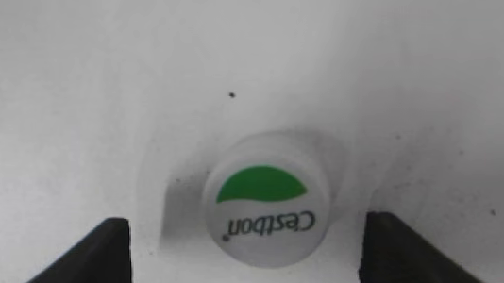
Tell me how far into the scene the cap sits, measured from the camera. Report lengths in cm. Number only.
11.0
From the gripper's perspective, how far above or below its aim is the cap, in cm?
up 1.8
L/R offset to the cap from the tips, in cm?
right 0.4
